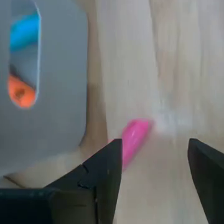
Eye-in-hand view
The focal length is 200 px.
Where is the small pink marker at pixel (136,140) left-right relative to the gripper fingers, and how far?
1.1cm to the left.
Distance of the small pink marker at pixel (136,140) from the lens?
Approx. 14.1cm.
